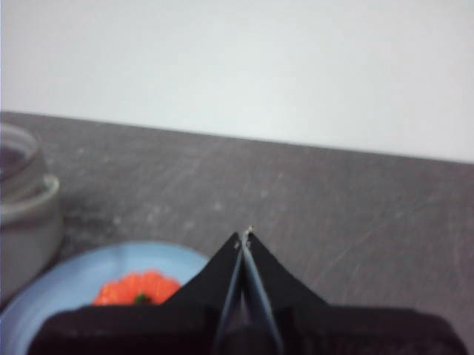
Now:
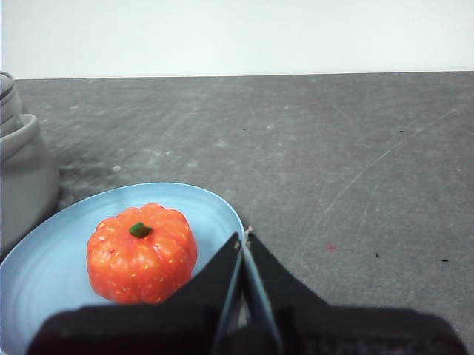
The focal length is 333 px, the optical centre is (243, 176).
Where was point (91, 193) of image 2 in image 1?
[91, 244]
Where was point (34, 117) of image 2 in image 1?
[56, 182]
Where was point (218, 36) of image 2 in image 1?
[223, 101]
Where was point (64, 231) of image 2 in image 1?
[64, 284]
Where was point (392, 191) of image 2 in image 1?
[371, 274]
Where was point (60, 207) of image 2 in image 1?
[61, 257]
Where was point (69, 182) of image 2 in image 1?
[71, 230]
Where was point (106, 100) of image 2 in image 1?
[111, 148]
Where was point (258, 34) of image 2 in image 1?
[261, 104]
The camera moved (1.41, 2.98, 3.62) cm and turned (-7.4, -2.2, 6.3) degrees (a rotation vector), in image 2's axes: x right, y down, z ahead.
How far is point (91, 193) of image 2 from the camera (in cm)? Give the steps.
Match in image 1: (91, 244)
Lens distortion: small
Corrected for the turn = (91, 244) rotated by (7.4, 2.2, -6.3) degrees = (115, 214)
Shift in x = 115 - 91 = 24 px
Pixels from centre = 115 - 243 = -128 px
Depth = (focal length * move right - pixels from centre * move ahead) / shift = (333 * 1.41 - (-128) * 3.62) / 24 = (469.53 - (-463.36)) / 24 = 932.89 / 24 = 38.9 cm
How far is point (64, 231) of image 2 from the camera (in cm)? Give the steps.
Match in image 1: (64, 284)
Lens distortion: small
Corrected for the turn = (64, 284) rotated by (7.4, 2.2, -6.3) degrees = (96, 254)
Shift in x = 96 - 64 = 32 px
Pixels from centre = 96 - 243 = -147 px
Depth = (focal length * move right - pixels from centre * move ahead) / shift = (333 * 1.41 - (-147) * 3.62) / 32 = (469.53 - (-532.14)) / 32 = 1001.67 / 32 = 31.3 cm
